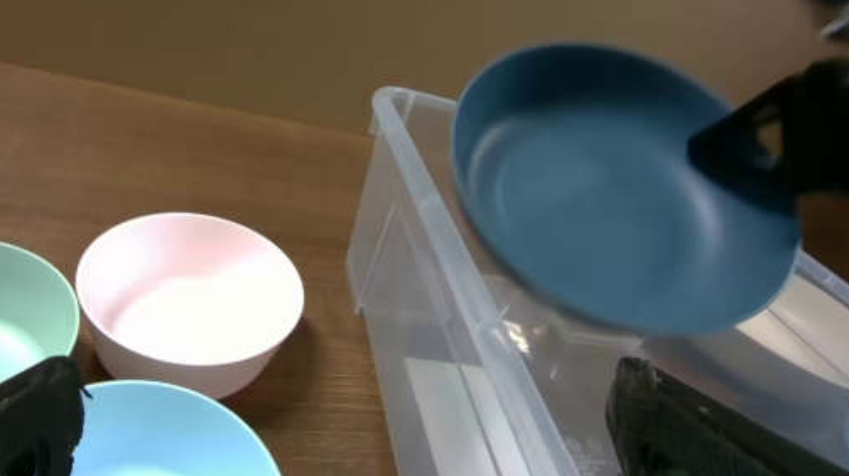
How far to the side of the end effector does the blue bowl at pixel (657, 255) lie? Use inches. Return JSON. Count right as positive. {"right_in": 6.5}
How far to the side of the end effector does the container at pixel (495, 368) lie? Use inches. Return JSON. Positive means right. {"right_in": 2.0}
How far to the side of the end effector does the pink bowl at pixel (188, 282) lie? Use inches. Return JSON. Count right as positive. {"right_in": -4.0}
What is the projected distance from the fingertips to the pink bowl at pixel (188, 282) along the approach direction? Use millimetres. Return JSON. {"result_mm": 213}
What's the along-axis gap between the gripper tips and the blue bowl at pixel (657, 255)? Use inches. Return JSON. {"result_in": 6.9}
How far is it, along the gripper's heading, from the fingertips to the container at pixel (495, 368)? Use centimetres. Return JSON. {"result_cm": 7.1}
